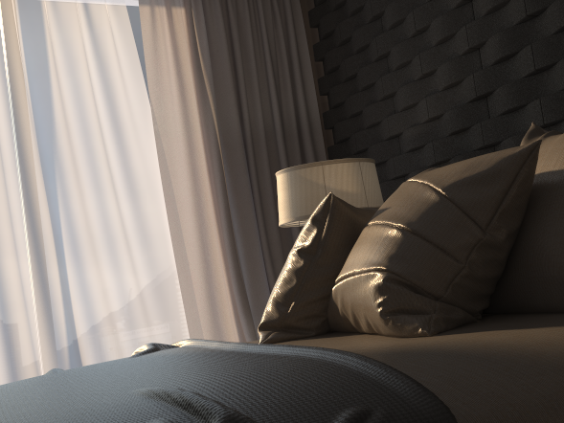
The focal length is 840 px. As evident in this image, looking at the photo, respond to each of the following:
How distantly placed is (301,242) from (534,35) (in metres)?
1.30

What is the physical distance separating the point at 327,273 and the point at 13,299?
224 cm

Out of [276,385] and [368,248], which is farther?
[368,248]

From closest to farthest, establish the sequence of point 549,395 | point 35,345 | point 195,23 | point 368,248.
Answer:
1. point 549,395
2. point 368,248
3. point 35,345
4. point 195,23

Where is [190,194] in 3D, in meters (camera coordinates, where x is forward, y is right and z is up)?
(4.53, -0.48, 0.09)

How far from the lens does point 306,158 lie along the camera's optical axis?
4.85m

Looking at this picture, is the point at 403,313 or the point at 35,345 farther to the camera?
the point at 35,345

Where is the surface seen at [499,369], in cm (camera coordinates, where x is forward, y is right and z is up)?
(131, 34, -25)

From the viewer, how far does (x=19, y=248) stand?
4.17 m

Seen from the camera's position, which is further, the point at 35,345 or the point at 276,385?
the point at 35,345

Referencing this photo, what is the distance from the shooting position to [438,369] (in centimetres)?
134

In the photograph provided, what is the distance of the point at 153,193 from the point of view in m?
4.46

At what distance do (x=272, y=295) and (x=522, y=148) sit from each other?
2.81 ft

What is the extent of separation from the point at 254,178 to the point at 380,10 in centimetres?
118

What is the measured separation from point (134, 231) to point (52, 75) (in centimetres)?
87

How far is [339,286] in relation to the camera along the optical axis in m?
2.13

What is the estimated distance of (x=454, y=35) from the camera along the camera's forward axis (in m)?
3.47

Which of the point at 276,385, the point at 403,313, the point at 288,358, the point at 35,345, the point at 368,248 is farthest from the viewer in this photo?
the point at 35,345

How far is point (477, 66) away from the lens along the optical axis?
335 cm

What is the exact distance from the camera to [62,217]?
427 centimetres

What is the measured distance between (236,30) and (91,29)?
0.78 m

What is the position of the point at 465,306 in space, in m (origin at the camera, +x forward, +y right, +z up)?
(1.88, 0.42, -0.22)

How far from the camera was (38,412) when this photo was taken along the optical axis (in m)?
1.43
